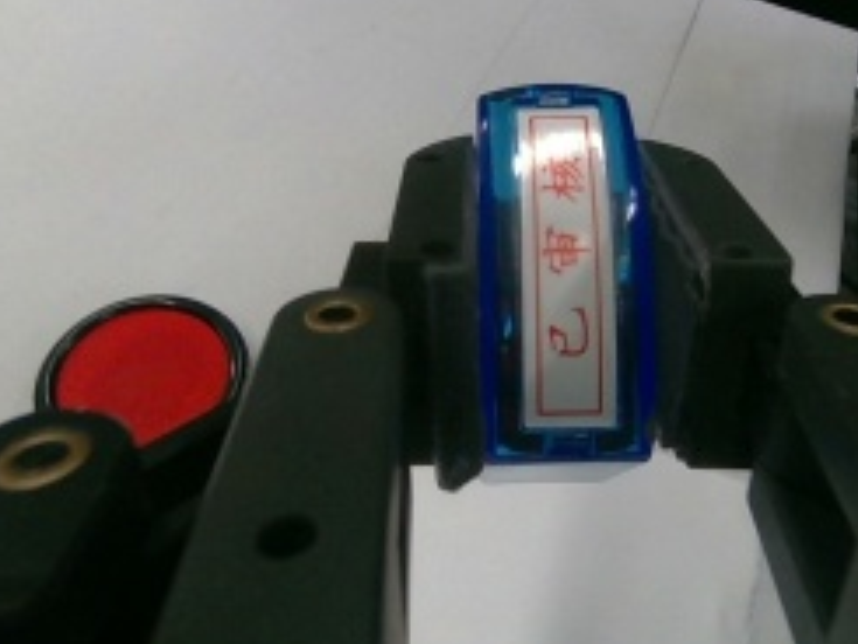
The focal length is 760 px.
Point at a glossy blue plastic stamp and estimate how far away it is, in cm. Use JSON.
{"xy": [565, 215], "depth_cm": 10.1}
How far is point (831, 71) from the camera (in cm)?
47.0
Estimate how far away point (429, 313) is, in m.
0.09
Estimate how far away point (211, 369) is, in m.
0.26
